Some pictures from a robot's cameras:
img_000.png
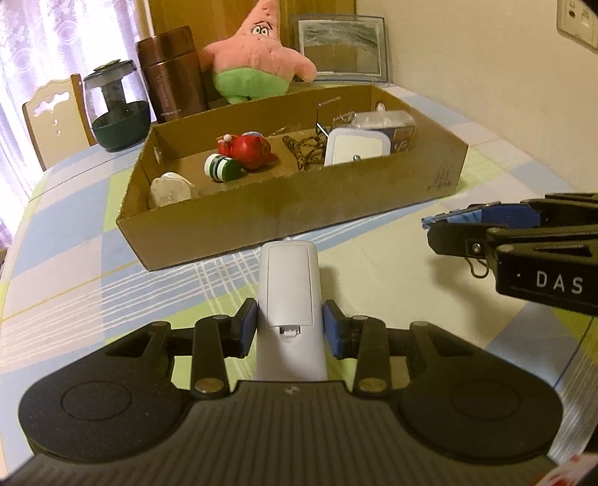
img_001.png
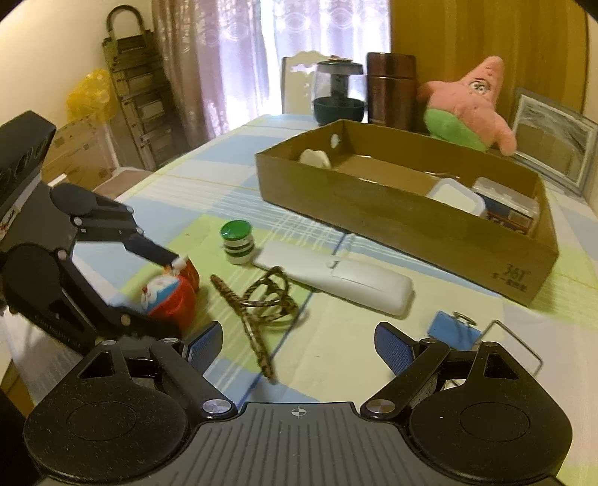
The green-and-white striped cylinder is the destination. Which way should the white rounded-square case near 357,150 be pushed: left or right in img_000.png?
Left
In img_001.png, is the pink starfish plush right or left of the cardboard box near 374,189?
Right
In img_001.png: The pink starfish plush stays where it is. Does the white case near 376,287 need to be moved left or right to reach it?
Right
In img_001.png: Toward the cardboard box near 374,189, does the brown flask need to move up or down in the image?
Down
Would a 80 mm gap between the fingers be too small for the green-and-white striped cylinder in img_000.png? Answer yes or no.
No
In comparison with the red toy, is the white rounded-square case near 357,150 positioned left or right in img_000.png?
Right
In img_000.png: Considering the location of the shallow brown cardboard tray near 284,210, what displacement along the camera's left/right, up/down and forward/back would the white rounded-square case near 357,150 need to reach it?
71 mm left, 64 mm down and 35 mm back
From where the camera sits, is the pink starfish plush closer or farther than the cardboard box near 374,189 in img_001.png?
Farther
